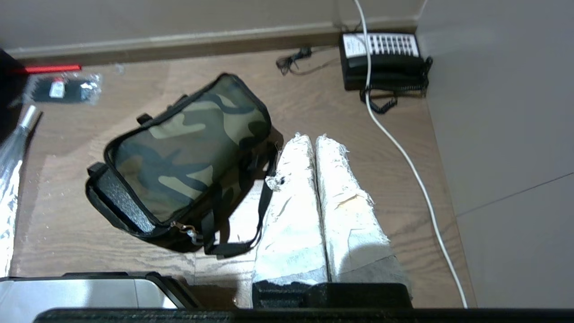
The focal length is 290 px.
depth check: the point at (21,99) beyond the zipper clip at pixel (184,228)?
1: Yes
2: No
1
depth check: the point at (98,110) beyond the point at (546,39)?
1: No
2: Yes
2
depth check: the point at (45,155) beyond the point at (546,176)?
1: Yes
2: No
1
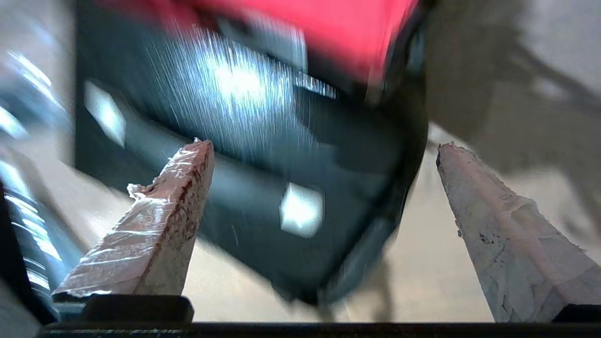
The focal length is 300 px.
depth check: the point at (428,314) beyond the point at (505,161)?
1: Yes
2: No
1
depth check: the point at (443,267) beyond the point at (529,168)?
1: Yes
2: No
1
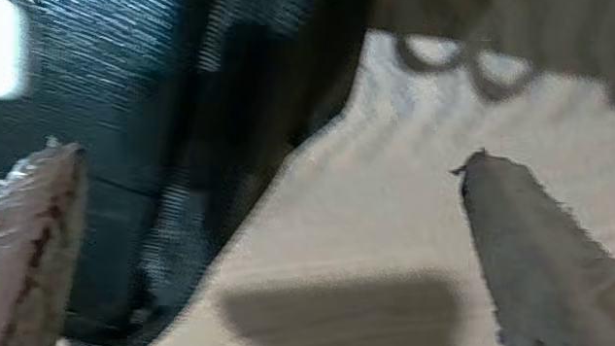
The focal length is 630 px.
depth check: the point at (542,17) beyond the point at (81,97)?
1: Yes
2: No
1
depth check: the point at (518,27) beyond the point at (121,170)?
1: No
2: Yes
2
